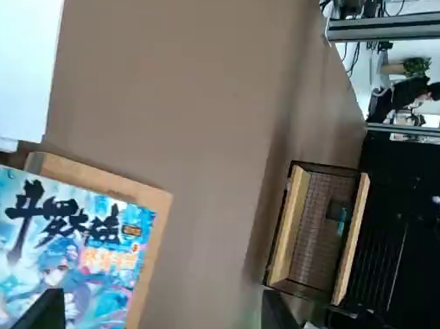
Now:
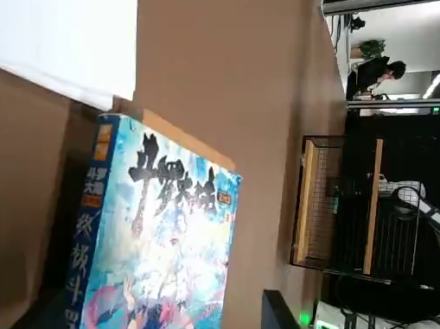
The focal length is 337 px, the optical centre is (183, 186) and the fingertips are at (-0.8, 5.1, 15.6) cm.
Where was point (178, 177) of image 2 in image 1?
[70, 213]
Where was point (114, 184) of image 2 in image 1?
out of view
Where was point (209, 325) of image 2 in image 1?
out of view
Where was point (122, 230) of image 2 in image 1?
out of view
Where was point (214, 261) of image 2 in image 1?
[115, 285]
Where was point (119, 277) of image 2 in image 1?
out of view
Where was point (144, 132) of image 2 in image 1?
[26, 179]
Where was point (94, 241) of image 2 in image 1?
out of view
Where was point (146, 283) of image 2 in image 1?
[24, 302]
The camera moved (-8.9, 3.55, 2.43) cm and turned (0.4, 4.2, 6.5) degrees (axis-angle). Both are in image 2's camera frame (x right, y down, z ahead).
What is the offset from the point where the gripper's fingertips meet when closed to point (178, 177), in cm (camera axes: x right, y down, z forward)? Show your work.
Same point in image 1: (70, 213)
Lens distortion: small
Without the rotation = (70, 213) rotated by (-0.4, -4.2, -6.5) degrees = (46, 231)
Parallax in x = 46 − 178 = -132 px
Pixels from centre = 46 − 183 = -137 px
Depth = (focal length × move right − pixels from centre × move ahead) ÷ parallax = (337 × (-8.9) − (-137) × 2.43) ÷ (-132) = (-2999.3 − (-332.91)) ÷ (-132) = -2666.39 ÷ (-132) = 20.2 cm
Right of the camera = (x − centre x) × depth ÷ focal length = (178 − 183) × 20.2 ÷ 337 = -0.3 cm
Down from the camera = (y − centre y) × depth ÷ focal length = (177 − 186) × 20.2 ÷ 337 = -0.5 cm
Offset = (right, down, depth) − fingertips = (-0.3, -0.5, 20.2) − (-0.8, 5.1, 15.6) = (0.5, -5.6, 4.6) cm
Between the fingers? no
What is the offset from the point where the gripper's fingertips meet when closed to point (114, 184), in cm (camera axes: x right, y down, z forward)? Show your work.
Same point in image 1: out of view, so can't triangulate
Estimated depth ≈ 15.5 cm
Right of the camera = (x − centre x) × depth ÷ focal length = (114 − 183) × 15.5 ÷ 337 = -3.2 cm
Down from the camera = (y − centre y) × depth ÷ focal length = (184 − 186) × 15.5 ÷ 337 = -0.1 cm
Offset = (right, down, depth) − fingertips = (-3.2, -0.1, 15.5) − (-0.8, 5.1, 15.6) = (-2.4, -5.2, -0.1) cm
Between the fingers? no
